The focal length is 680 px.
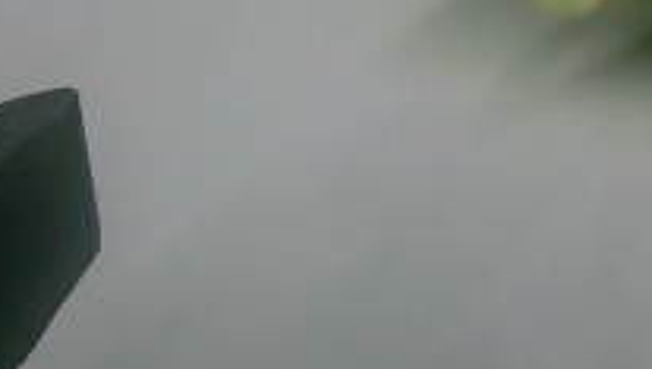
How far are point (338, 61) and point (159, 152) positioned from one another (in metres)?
0.055

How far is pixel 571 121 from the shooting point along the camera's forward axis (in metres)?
0.170

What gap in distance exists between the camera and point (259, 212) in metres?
0.165

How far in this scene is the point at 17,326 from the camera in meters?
0.075

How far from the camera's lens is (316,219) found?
162 millimetres

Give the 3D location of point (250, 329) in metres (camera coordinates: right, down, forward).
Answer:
(-0.016, 0.031, 0.148)

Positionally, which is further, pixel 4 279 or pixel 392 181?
pixel 392 181

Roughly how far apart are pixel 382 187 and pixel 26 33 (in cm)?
12.7

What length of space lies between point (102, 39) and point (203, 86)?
41mm

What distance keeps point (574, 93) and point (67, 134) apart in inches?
5.31

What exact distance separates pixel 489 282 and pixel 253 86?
0.085 m

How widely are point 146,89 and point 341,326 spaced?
0.092 m

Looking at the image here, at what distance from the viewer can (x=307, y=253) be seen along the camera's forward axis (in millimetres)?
157

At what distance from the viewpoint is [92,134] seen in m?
0.187

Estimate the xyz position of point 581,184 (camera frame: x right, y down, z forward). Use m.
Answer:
(0.061, 0.000, 0.159)

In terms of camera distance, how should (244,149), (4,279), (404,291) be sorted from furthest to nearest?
(244,149) > (404,291) > (4,279)

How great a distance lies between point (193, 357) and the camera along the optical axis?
0.478ft

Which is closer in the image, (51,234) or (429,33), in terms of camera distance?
(51,234)

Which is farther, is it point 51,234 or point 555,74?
point 555,74

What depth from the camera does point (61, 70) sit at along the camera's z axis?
0.665 ft

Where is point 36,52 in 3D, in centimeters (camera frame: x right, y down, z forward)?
(-8.7, -4.0, 20.9)

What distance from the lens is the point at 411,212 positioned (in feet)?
0.525

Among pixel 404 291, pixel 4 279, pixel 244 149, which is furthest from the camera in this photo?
pixel 244 149
